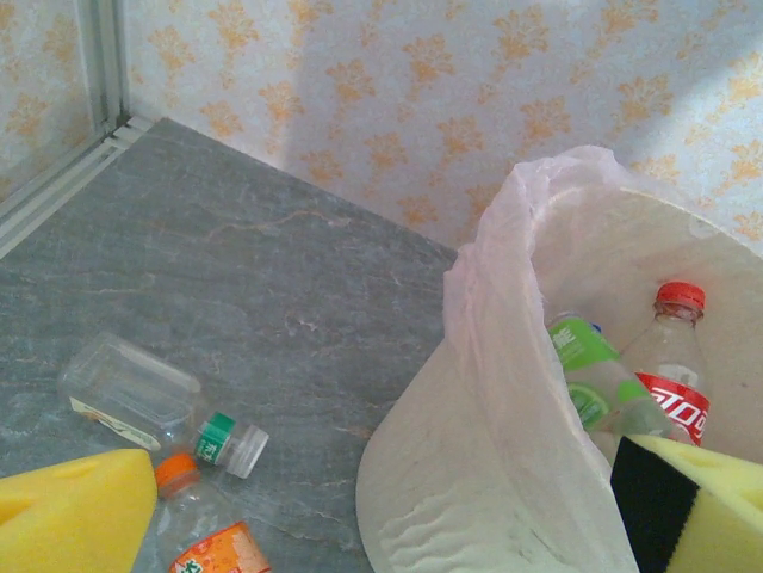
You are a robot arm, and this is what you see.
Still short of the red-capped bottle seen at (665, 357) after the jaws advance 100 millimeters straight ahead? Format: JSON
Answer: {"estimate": true}
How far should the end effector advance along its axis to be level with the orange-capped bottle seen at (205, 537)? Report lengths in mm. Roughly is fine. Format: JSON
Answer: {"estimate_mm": 145}
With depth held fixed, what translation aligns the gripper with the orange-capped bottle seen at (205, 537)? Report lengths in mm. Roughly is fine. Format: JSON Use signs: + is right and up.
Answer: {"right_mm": -122, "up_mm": -226}
